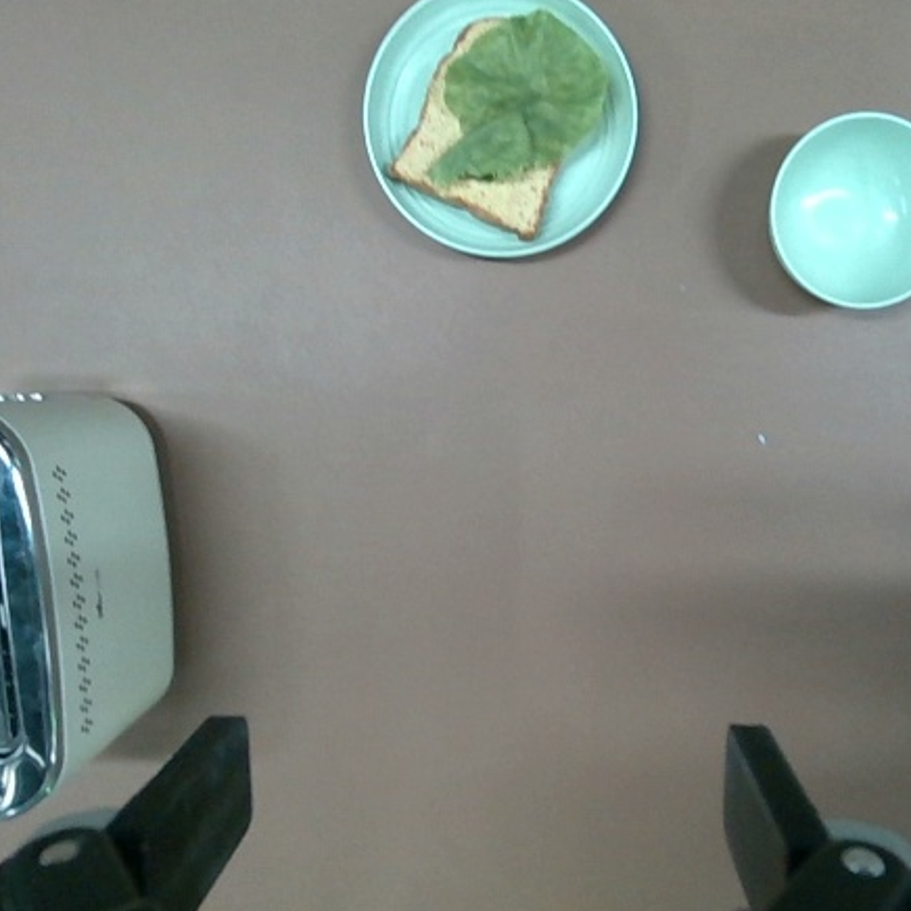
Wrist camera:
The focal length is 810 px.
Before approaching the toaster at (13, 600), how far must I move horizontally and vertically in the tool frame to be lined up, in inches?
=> 11.5 inches left, then 1.7 inches down
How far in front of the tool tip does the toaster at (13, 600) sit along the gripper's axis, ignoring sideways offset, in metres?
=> 0.293 metres
